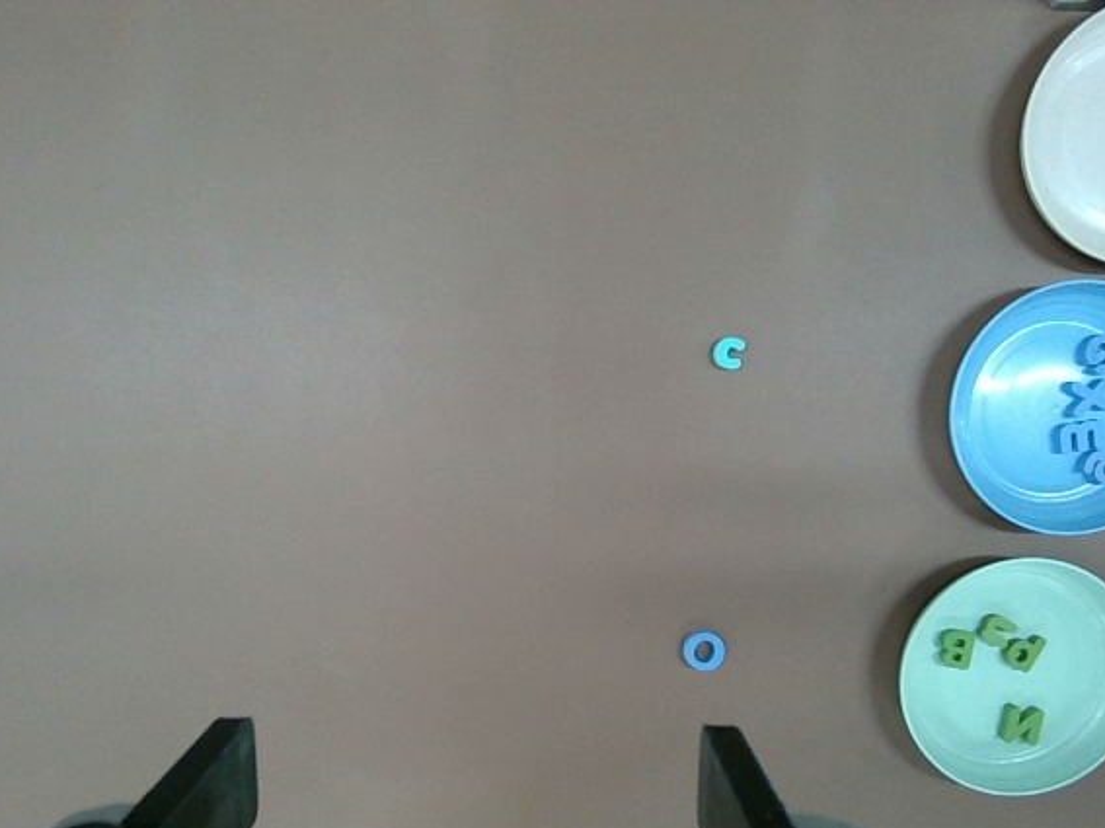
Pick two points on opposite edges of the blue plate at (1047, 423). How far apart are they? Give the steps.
Physical size ~ 19.3 cm
Edges: (1047, 287), (1047, 532)
Size in pixels = 532 - 287 = 245 px
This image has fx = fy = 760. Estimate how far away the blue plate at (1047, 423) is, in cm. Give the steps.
Distance = focal length * physical size / size in pixels = 760 * 19.3 / 245 = 59.9 cm
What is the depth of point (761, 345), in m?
0.600
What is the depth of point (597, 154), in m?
0.584
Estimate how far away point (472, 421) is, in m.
0.604
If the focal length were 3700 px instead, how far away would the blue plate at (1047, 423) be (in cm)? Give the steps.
Distance = focal length * physical size / size in pixels = 3700 * 19.3 / 245 = 291.5 cm
